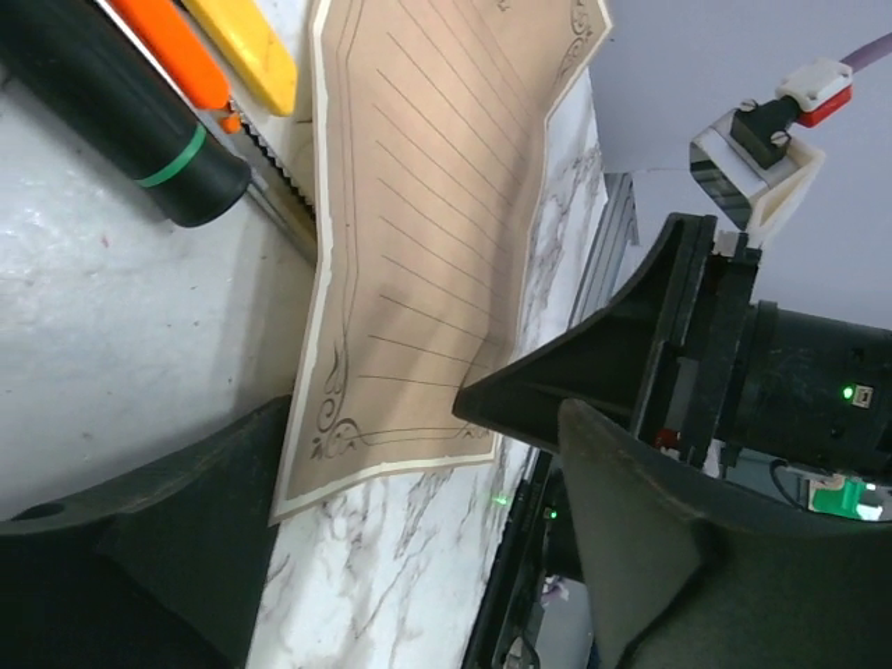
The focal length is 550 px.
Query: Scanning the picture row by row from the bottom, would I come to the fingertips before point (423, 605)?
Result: No.
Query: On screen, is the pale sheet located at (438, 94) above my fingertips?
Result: Yes.
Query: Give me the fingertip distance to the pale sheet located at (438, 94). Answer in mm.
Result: 124 mm.
